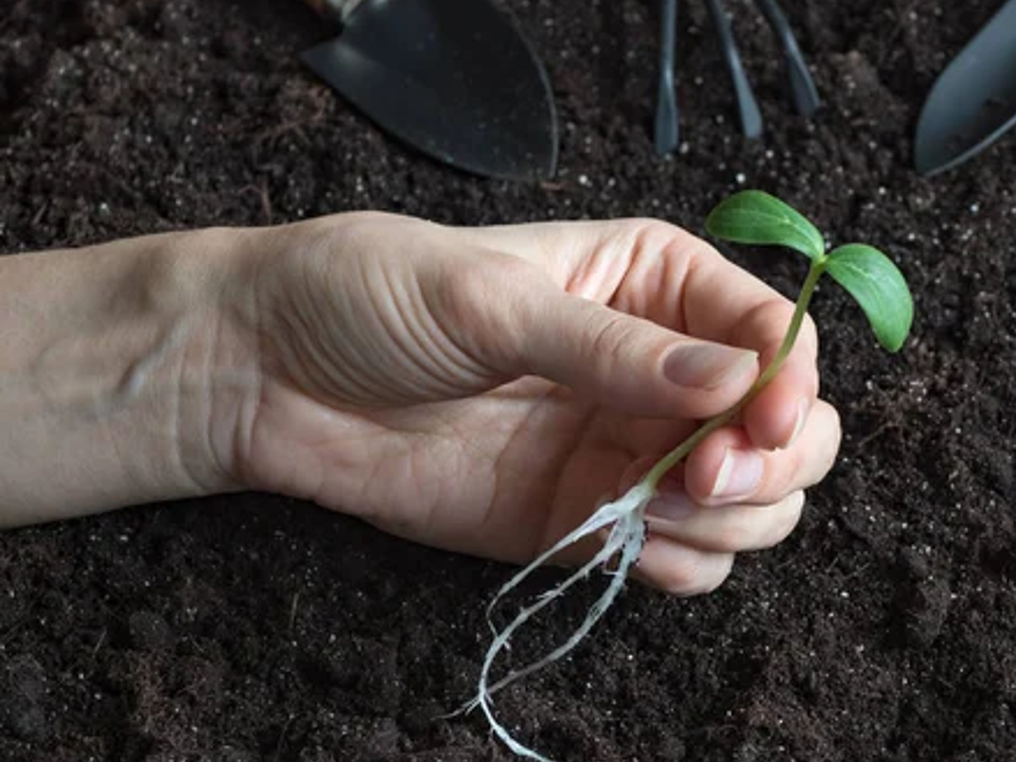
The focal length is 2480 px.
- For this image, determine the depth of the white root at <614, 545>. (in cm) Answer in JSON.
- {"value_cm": 55.9}
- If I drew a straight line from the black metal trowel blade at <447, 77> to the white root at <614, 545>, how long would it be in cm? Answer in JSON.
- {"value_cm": 19.8}
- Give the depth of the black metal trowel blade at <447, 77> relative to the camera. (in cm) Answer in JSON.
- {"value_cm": 70.5}
